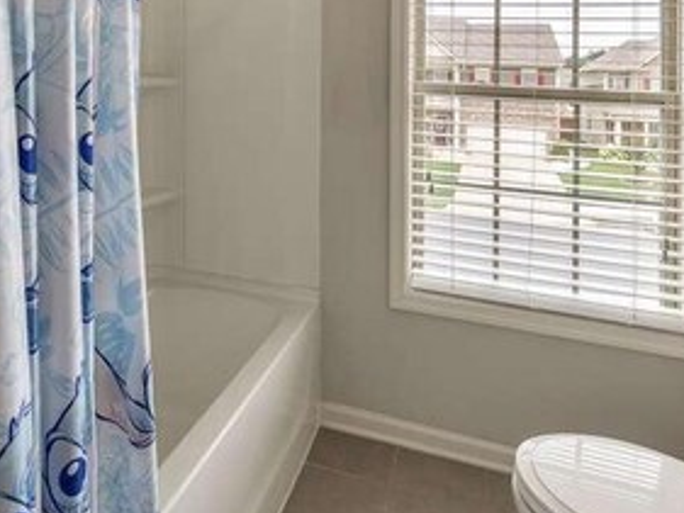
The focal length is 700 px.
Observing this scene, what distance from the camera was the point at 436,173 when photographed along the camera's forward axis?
2463 mm

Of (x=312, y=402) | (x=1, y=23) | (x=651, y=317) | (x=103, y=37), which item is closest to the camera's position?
(x=1, y=23)

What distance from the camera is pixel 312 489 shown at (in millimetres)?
2224

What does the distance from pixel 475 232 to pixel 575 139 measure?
44 centimetres

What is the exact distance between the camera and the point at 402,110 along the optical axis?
2453 mm

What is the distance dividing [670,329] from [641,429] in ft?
1.10

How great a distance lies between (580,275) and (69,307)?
1.88m

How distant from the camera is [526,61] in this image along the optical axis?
2295mm

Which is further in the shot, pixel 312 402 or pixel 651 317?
pixel 312 402

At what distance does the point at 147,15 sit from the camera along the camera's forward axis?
2672 mm

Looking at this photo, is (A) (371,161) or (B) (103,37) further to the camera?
(A) (371,161)

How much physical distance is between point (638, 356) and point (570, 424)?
12.5 inches

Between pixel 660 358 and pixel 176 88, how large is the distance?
203 cm

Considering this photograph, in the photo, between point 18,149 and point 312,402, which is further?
point 312,402

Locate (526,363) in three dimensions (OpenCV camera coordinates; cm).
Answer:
(63, 37, 235)

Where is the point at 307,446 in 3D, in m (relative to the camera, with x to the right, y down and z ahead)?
(-0.12, 0.69, 2.48)

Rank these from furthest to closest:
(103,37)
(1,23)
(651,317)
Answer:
(651,317) → (103,37) → (1,23)

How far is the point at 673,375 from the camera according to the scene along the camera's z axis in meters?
2.15

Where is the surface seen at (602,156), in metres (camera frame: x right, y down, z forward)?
(0.83, -0.31, 2.23)

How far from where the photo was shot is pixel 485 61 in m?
2.35

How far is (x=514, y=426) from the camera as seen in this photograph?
237cm

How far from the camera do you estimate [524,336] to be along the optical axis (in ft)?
7.74

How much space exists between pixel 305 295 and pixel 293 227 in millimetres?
260
